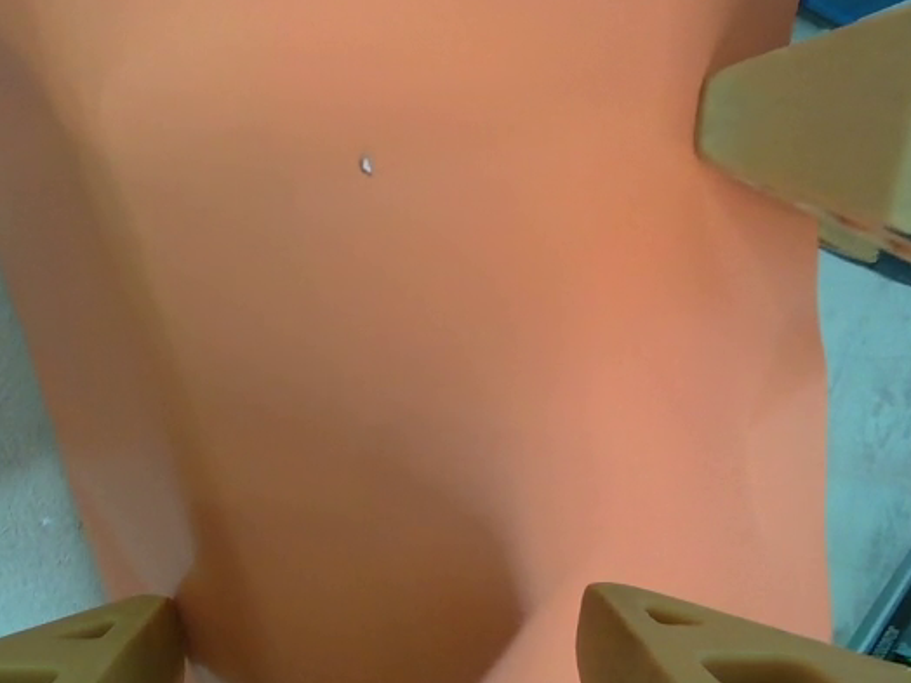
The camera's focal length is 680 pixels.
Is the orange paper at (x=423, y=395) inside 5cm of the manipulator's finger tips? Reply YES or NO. YES.
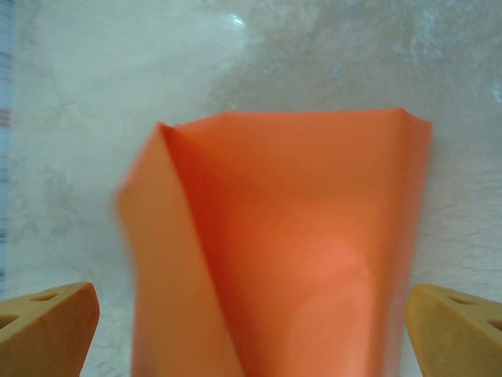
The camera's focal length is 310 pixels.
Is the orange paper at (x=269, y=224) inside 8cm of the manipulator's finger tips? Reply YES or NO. YES.
